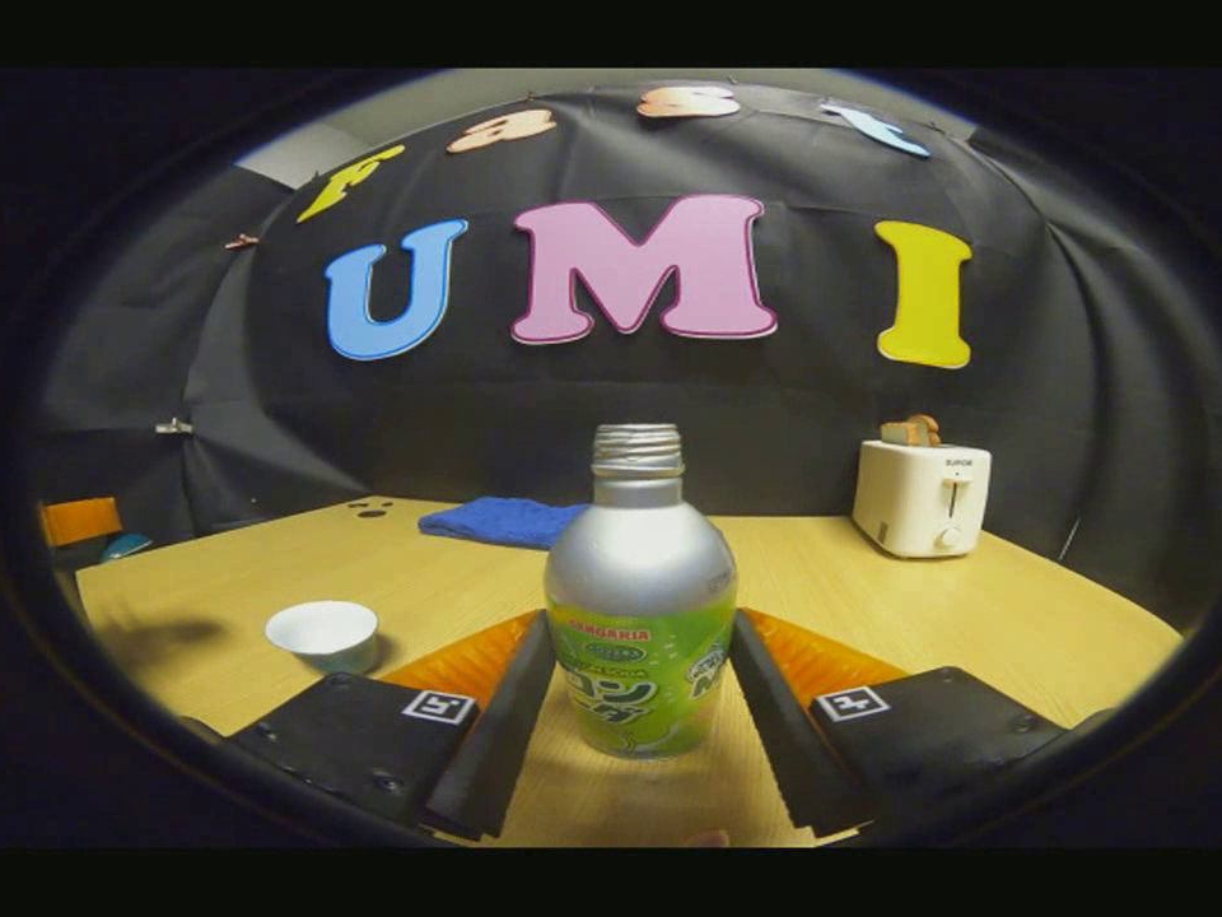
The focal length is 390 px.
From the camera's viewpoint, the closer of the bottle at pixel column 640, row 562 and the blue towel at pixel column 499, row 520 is the bottle.
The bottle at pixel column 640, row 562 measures 6.0 centimeters across.
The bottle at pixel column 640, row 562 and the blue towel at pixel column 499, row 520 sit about 48.6 centimeters from each other.
